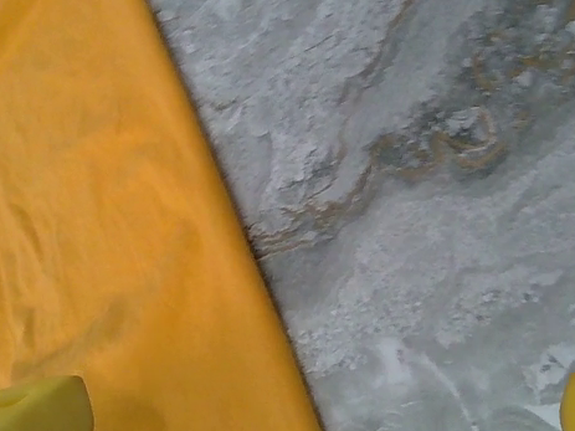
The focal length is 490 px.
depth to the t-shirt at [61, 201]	30.2 cm
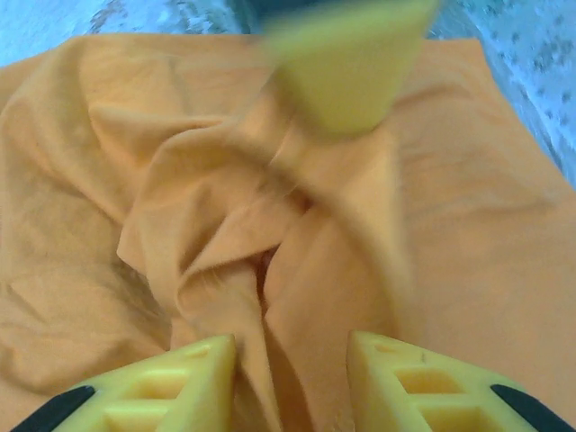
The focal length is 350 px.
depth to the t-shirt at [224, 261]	13.2 cm
